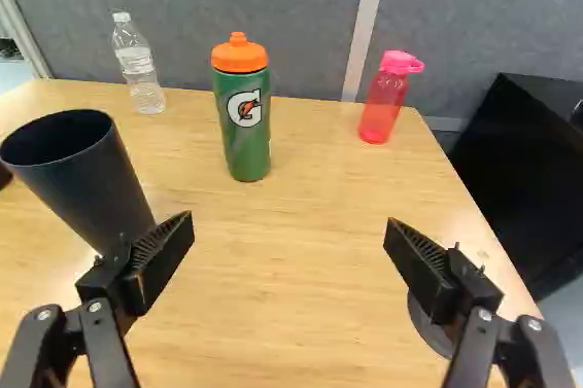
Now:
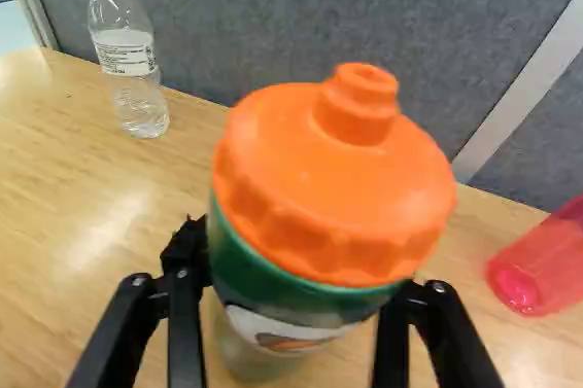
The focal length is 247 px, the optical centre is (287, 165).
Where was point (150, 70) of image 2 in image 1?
[153, 68]
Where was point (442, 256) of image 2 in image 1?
[337, 131]
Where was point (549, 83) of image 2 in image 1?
[370, 33]
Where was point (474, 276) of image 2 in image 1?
[353, 136]
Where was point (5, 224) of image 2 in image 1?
hidden
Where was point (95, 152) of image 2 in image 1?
[127, 126]
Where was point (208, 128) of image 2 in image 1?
[191, 102]
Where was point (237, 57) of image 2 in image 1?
[198, 54]
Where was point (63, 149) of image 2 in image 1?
hidden
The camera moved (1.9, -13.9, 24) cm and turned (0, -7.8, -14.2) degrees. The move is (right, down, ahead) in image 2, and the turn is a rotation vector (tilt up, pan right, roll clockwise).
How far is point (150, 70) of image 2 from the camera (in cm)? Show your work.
In image 1: (153, 68)
Lens distortion: small
Without the rotation = (153, 68) rotated by (0, 7.8, 14.2) degrees = (219, 49)
Shift in x = 219 − 150 = 69 px
Pixels from centre = 219 − 287 = -68 px
Depth = (focal length × move right − pixels from centre × move ahead) ÷ shift = (247 × 1.9 − (-68) × 24) ÷ 69 = (469.3 − (-1632)) ÷ 69 = 2101.3 ÷ 69 = 30.5 cm
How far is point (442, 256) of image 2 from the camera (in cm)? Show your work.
In image 1: (337, 131)
Lens distortion: small
Without the rotation = (337, 131) rotated by (0, 7.8, 14.2) degrees = (380, 148)
Shift in y = 148 − 256 = -108 px
Pixels from centre = 148 − 165 = -17 px
Depth = (focal length × move down − pixels from centre × move ahead) ÷ shift = (247 × (-13.9) − (-17) × 24) ÷ (-108) = (-3433.3 − (-408)) ÷ (-108) = -3025.3 ÷ (-108) = 28.0 cm
